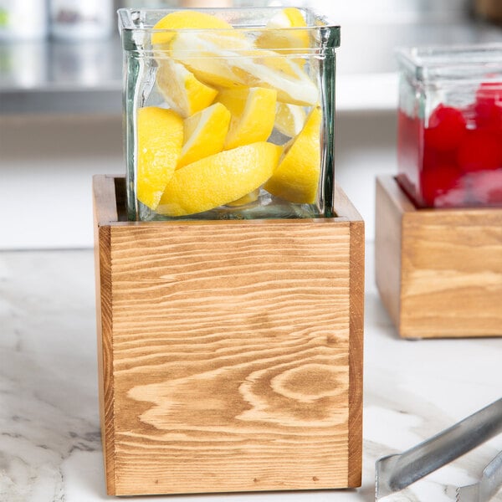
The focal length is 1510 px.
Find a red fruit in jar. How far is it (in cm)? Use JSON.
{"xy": [444, 128], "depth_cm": 88.5}
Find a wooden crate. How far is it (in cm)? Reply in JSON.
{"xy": [229, 351], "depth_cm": 71.5}
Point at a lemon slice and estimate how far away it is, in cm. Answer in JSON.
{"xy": [218, 179], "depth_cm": 70.1}
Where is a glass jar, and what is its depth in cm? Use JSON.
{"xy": [227, 113], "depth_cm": 69.8}
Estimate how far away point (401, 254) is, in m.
0.902
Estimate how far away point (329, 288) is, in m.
0.716
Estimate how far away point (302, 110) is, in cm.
70.9
